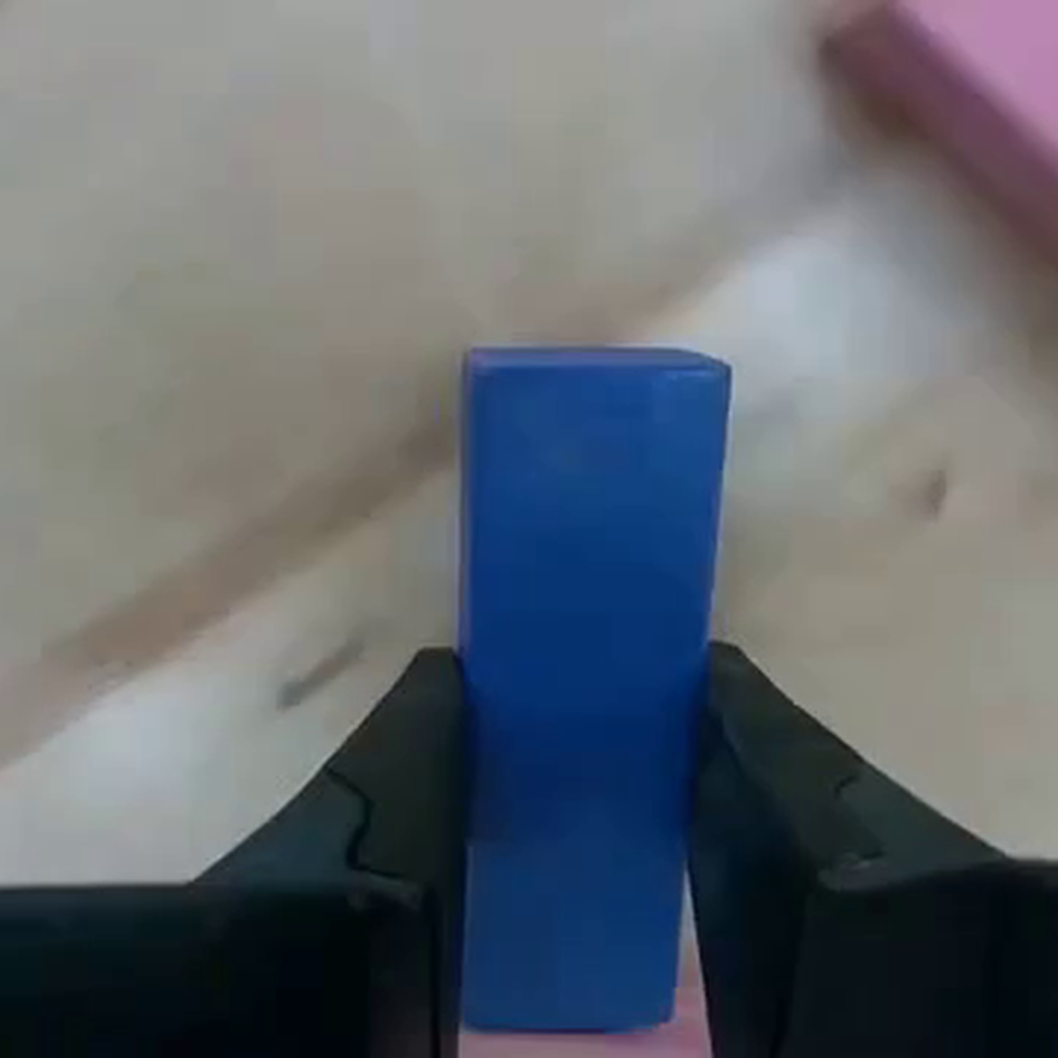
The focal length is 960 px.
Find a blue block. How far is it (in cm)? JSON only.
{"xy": [592, 421], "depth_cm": 8.6}
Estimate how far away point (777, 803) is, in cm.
7.0
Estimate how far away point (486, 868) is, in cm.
9.8
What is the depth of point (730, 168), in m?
0.092
